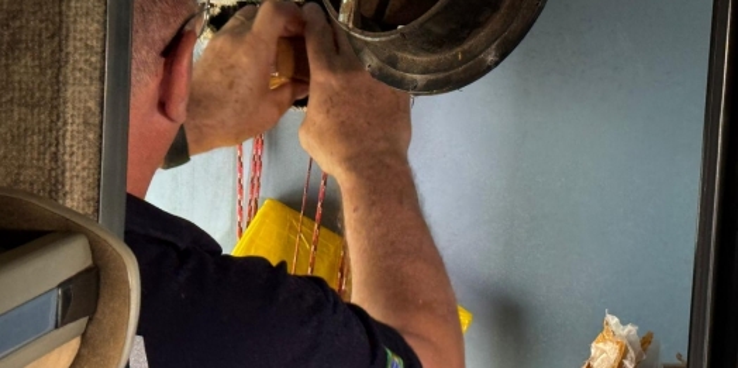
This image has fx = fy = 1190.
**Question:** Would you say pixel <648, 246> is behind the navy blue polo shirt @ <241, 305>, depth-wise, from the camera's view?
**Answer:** yes

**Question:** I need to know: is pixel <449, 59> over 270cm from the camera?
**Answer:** no

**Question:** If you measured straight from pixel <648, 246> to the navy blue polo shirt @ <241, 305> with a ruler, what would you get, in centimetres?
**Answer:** Around 48.3cm.

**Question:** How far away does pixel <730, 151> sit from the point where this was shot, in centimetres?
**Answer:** Close to 95.3cm.

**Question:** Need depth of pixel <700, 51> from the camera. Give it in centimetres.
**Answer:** The camera is 122.2cm from pixel <700, 51>.

